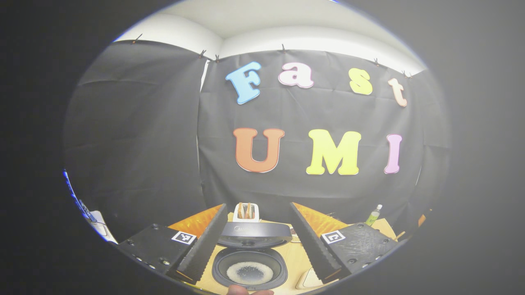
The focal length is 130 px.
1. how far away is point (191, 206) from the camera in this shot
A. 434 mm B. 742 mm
B
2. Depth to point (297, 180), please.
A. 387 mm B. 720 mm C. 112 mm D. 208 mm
B
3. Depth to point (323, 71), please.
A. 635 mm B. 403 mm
A
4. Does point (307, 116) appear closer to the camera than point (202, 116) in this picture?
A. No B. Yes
B
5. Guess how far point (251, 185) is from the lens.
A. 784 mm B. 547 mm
A
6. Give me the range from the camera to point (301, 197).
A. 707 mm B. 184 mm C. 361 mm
A
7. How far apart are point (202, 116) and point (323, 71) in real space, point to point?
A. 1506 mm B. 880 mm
B
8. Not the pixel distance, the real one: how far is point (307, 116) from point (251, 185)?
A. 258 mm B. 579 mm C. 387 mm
B
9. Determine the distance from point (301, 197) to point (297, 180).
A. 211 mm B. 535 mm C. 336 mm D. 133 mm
D
